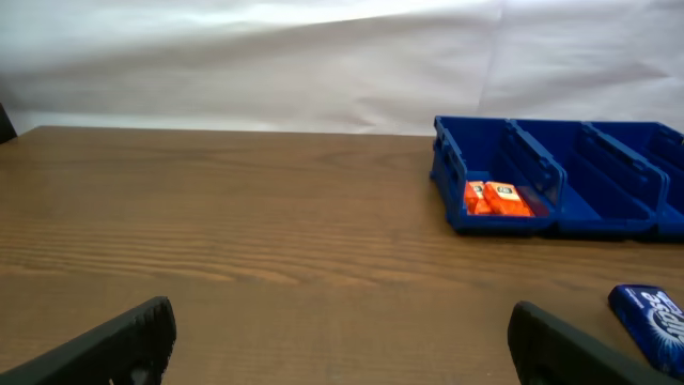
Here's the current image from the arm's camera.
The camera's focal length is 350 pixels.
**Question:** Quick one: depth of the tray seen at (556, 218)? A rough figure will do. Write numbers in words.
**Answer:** thirty-five centimetres

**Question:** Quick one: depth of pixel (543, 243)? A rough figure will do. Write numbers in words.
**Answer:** thirty-seven centimetres

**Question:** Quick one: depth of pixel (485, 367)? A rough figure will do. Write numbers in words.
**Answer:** twenty-five centimetres

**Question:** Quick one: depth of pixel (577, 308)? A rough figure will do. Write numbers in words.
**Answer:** thirty centimetres

